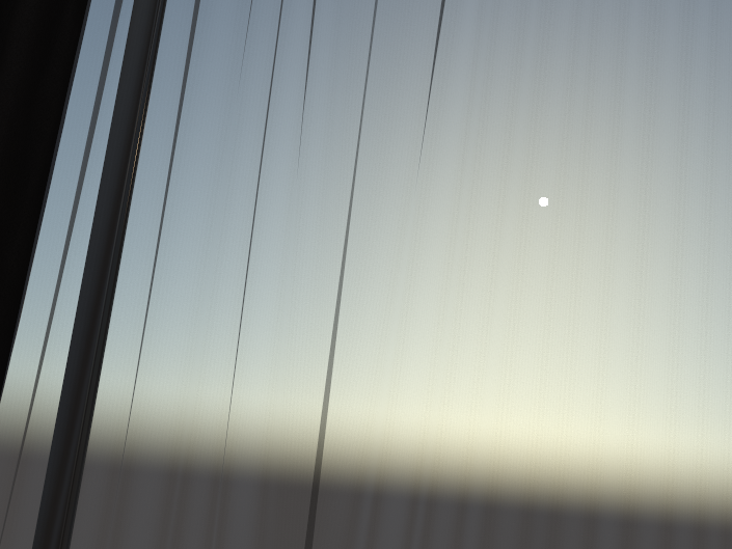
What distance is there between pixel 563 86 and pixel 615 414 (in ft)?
2.47

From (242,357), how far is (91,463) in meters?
0.45

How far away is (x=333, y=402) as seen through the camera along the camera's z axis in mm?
1993

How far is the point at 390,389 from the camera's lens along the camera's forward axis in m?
1.91

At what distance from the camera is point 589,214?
1.94 m

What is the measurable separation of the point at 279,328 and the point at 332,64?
66 centimetres

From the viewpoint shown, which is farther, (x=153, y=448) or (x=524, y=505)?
(x=153, y=448)

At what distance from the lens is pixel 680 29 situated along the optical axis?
6.67 feet

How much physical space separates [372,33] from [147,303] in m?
0.83

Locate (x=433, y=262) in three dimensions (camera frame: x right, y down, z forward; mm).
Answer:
(149, -27, 2012)

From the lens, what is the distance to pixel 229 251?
218 cm

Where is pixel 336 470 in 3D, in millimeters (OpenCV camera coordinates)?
(-63, 423, 1962)

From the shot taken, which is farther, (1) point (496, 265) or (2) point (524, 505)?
(1) point (496, 265)

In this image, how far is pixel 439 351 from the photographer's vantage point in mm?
1996

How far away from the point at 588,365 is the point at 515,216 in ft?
1.17

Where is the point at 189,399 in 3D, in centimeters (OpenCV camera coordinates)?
(-41, 29, 214)

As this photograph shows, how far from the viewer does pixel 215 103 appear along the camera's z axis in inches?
91.3

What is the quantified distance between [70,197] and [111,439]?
2.11 feet

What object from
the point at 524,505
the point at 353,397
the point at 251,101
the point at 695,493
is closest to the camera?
the point at 695,493

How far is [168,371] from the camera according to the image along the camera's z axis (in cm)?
215

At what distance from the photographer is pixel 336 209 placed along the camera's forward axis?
6.94 feet

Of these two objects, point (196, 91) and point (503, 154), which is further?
point (196, 91)

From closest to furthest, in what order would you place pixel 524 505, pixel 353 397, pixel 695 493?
pixel 695 493
pixel 524 505
pixel 353 397
